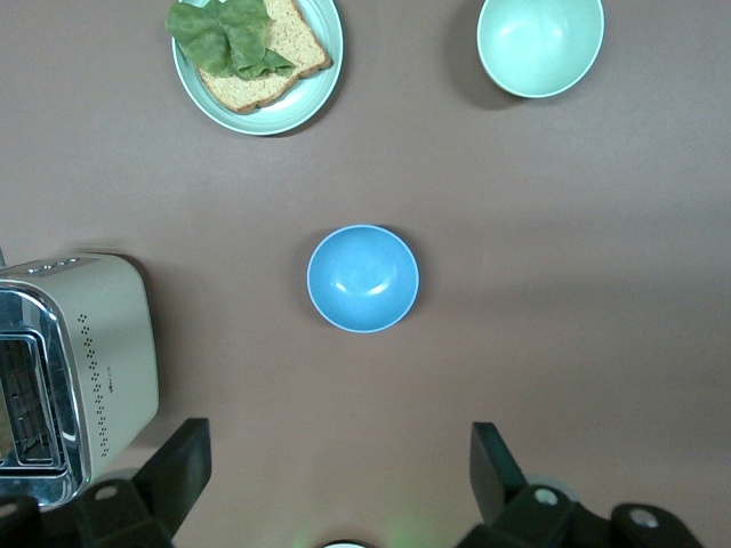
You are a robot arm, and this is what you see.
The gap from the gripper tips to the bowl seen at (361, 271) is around 42.8 centimetres.
